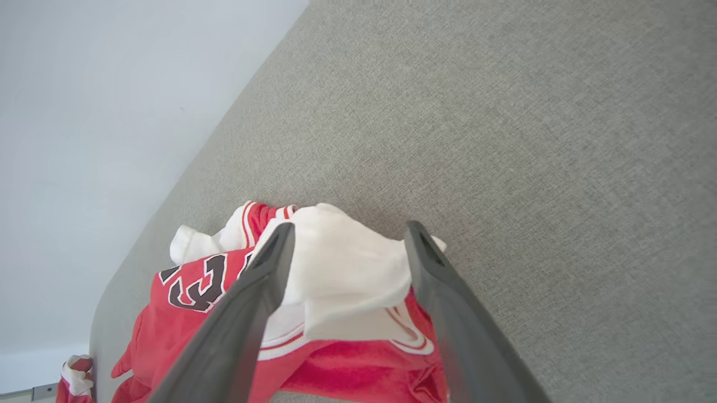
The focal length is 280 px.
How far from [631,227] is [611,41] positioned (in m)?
0.101

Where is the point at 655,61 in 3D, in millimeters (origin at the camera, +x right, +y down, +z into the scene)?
(149, -82, 128)

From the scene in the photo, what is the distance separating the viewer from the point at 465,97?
17.5cm

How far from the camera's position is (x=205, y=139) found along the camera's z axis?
541 mm

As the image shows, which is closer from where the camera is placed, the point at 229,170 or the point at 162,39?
the point at 229,170

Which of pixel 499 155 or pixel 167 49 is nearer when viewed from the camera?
pixel 499 155

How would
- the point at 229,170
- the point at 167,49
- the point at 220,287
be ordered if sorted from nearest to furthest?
the point at 220,287
the point at 229,170
the point at 167,49

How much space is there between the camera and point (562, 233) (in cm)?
13.8

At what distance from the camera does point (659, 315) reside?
0.115 meters

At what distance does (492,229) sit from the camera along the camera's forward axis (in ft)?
0.507

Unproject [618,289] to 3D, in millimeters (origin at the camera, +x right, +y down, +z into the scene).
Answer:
(122, 31, 124)

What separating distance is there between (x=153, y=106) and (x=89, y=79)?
0.088 metres

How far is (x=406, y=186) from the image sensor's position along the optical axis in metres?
0.186

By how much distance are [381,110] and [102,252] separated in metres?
0.808

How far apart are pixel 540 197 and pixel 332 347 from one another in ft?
0.484

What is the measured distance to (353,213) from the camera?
0.204m

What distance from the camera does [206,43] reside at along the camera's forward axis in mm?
416
